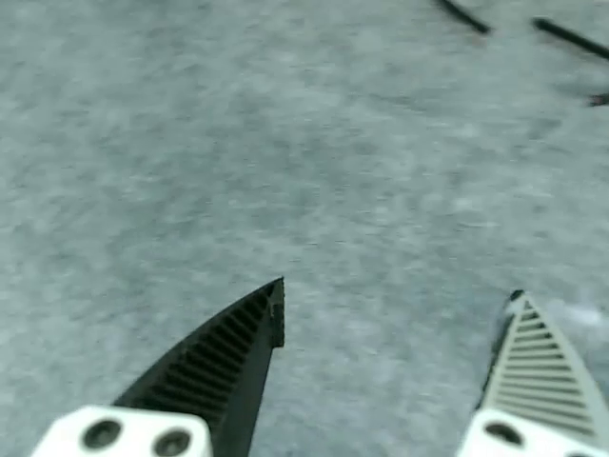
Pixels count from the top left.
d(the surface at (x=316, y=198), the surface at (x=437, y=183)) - 6 cm
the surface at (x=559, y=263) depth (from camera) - 18 cm
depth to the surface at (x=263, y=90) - 22 cm
